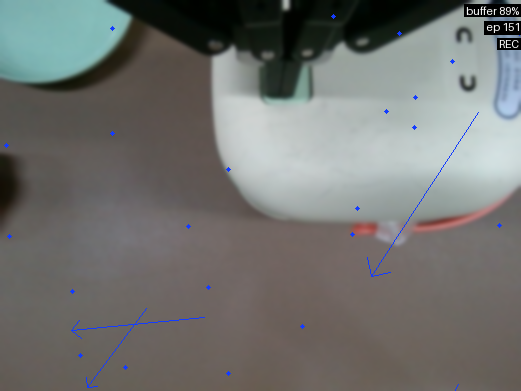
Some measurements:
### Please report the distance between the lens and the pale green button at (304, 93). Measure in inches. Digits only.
6.2

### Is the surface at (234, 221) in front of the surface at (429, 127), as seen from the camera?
nope

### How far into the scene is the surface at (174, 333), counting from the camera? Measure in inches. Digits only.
12.9

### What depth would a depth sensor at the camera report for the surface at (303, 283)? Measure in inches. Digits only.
13.2

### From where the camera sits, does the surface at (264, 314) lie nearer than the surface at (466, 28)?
nope

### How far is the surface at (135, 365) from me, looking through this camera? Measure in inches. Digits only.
12.7

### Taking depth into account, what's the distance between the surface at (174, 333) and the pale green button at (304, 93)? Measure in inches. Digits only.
11.1

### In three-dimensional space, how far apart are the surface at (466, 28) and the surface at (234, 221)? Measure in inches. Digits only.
9.8

